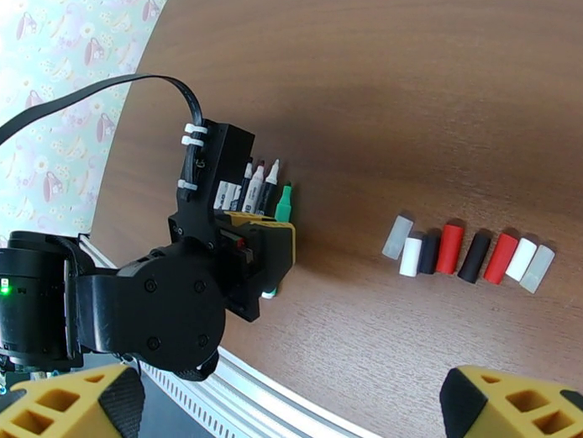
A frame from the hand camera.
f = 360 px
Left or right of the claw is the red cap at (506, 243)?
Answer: right
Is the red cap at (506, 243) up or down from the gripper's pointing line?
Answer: down
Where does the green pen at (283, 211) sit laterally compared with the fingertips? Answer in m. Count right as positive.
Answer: -0.02
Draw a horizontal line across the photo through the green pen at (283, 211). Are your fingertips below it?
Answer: yes
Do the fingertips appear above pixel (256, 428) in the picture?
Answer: yes
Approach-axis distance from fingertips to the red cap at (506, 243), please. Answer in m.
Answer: 0.14
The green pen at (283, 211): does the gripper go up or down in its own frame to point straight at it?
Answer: down
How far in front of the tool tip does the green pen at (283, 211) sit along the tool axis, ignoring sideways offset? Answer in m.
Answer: 0.27
